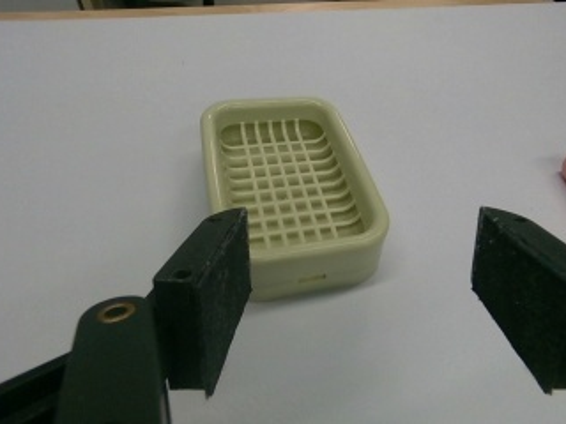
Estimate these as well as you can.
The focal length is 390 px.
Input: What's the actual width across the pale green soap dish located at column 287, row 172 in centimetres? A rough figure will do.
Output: 8
